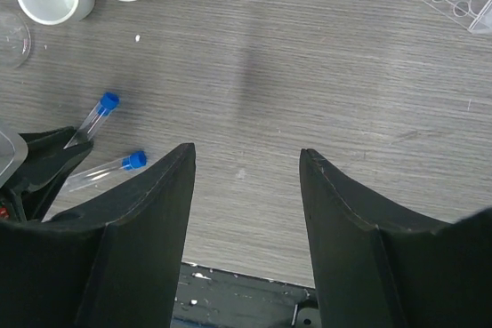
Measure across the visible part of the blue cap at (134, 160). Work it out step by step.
Physical size ≈ 2.0 cm
Edge pixels: (123, 166), (146, 156)
Apparent size = √((146 − 123)² + (166 − 156)²) = 25 px
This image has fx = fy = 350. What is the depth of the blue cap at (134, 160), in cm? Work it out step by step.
Depth = focal length × physical size / apparent size = 350 × 2.0 / 25 = 28.0 cm
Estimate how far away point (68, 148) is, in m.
0.26
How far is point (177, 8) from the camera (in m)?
0.27
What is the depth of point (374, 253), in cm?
6.1
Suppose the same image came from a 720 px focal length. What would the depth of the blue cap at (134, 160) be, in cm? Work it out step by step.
Depth = focal length × physical size / apparent size = 720 × 2.0 / 25 = 57.6 cm
